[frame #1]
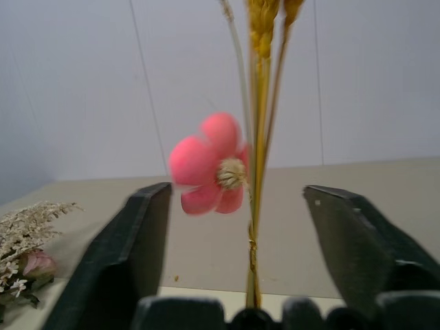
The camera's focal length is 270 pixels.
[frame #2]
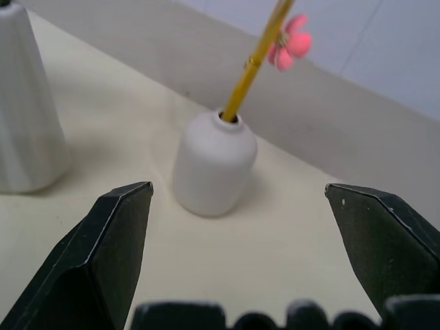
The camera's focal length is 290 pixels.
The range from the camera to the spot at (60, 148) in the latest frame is 24.2 cm.
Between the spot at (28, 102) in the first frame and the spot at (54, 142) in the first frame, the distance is 14.2 cm.
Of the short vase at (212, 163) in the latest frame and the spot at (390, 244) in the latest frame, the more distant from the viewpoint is the short vase at (212, 163) in the latest frame.
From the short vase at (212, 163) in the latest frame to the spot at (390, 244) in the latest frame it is 17.6 cm.
